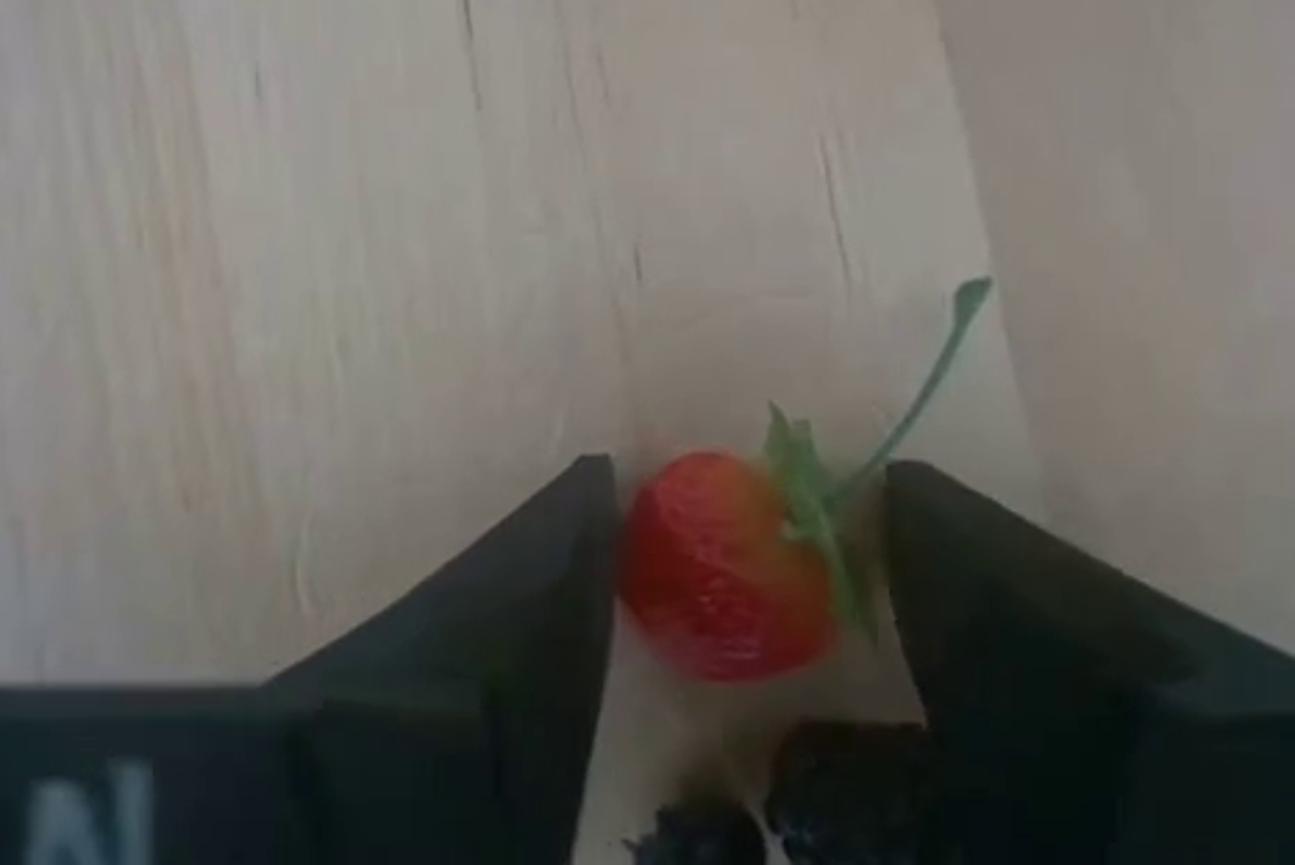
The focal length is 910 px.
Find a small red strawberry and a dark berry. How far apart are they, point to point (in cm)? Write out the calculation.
Small red strawberry: at (743, 591), depth ≈ 9.2 cm
Dark berry: at (854, 807), depth ≈ 9.3 cm
Gap in the image plane ≈ 2.5 cm
Depth gap = 9.3 − 9.2 = 0.1 cm
Straight-line distance = √(gap in the image plane² + depth gap²) = √(2.5² + 0.1²) = 2.5 cm
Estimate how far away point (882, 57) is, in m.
0.11
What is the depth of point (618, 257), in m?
0.11
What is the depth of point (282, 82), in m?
0.11
